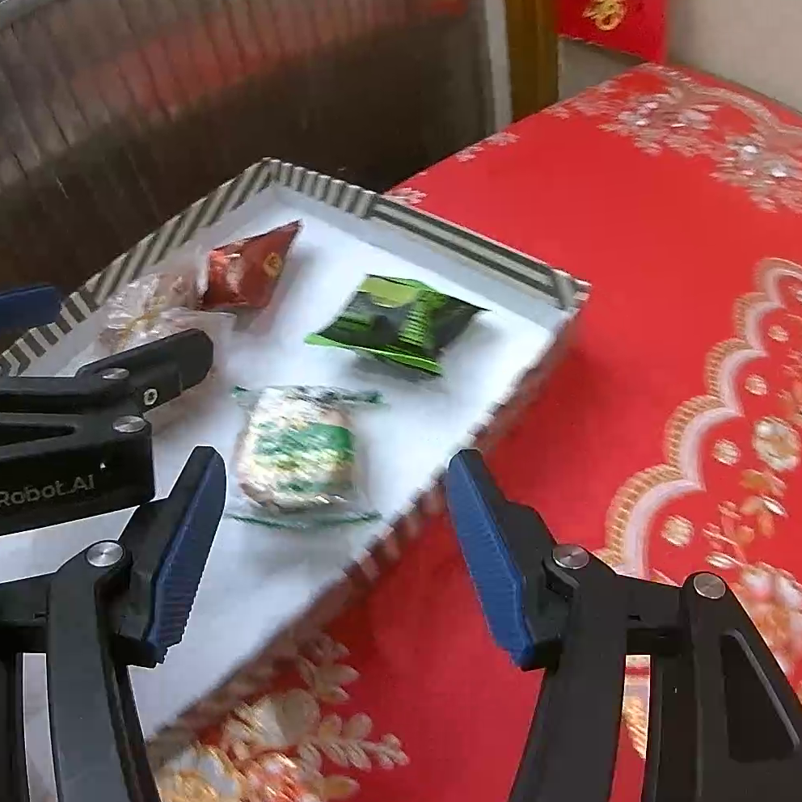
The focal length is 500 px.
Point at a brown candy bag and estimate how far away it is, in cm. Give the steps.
Location: (243, 271)
Edge pixels: (213, 249), (279, 276)
Span in pixels = √((279 − 213)² + (276 − 249)²) = 71 px
Actual span ≈ 3.8 cm
Depth = focal length × actual span / span in pixels = 500 × 3.8 / 71 = 26.8 cm
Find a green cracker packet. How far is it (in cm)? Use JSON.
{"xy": [401, 322], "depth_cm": 20.1}
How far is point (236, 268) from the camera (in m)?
0.250
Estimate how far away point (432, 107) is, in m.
0.573
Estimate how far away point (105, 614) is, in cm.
6.3
